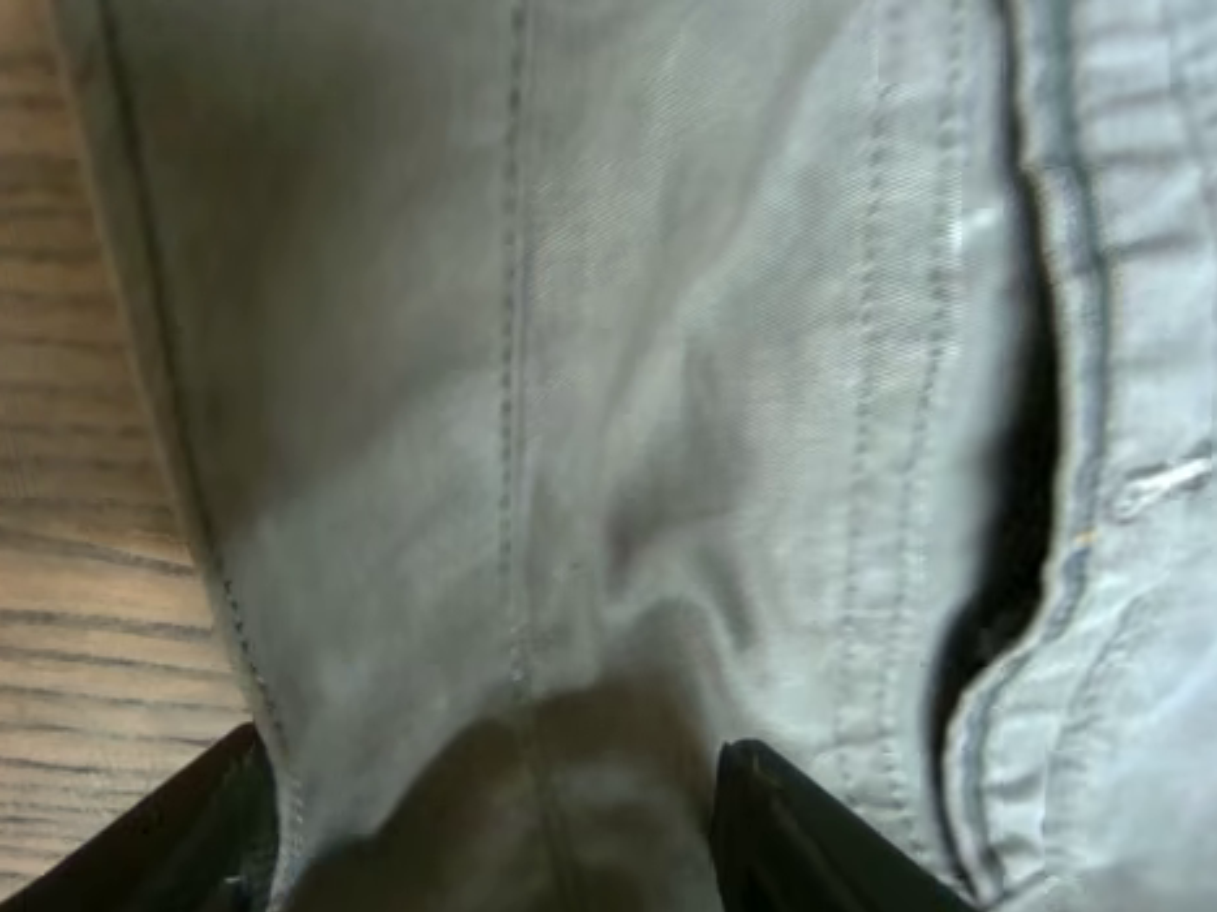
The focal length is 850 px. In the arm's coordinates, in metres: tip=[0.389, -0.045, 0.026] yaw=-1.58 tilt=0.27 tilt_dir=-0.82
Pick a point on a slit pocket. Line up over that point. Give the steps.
Slit pocket: pixel (1009, 525)
Spot straight below the gripper: (468, 678)
Offset right in the image ≈ 0.075 m
Offset up in the image ≈ 0.020 m
Image right, in the arm's axes = (cos(yaw), sin(yaw)) = (cos(-1.58), sin(-1.58)) = (-0.009, -1.000)
Image up, in the arm's axes = (-sin(yaw), cos(yaw)) = (1.000, -0.009)
Move = offset right × image right + offset up × image up = 0.075 × (-0.009, -1.000) + 0.020 × (1.000, -0.009) = (0.019, -0.075) m
Target = tip + move = (0.389, -0.045) + (0.019, -0.075) = (0.408, -0.120) m
Length of the move = √(0.019² + (-0.075)²) = 0.077 m
Lined up before the move (within 0.02 m)? 0.077 ≥ 0.02, so no
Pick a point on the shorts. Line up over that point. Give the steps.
Shorts: pixel (710, 340)
Spot straight below the gripper: (468, 678)
Offset right in the image ≈ 0.031 m
Offset up in the image ≈ 0.045 m
Image right, in the arm's axes = (cos(yaw), sin(yaw)) = (cos(-1.58), sin(-1.58)) = (-0.009, -1.000)
Image up, in the arm's axes = (-sin(yaw), cos(yaw)) = (1.000, -0.009)
Move = offset right × image right + offset up × image up = 0.031 × (-0.009, -1.000) + 0.045 × (1.000, -0.009) = (0.045, -0.031) m
Target = tip + move = (0.389, -0.045) + (0.045, -0.031) = (0.434, -0.076) m
Length of the move = √(0.045² + (-0.031)²) = 0.055 m
Lined up before the move (within 0.02 m)? 0.055 ≥ 0.02, so no
